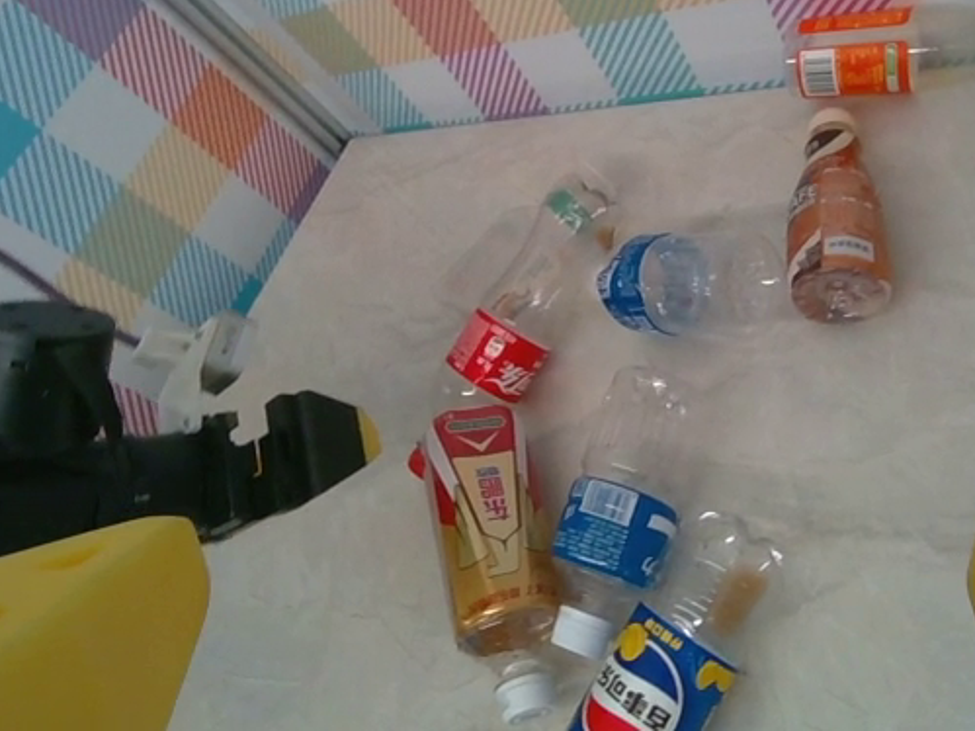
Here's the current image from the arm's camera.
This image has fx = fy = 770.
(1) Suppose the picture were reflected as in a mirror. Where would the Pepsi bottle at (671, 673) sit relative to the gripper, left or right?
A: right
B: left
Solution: B
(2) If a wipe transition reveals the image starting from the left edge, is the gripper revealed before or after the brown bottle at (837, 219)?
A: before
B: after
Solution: A
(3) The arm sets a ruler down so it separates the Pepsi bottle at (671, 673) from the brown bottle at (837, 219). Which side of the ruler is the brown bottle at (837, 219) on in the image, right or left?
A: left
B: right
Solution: B
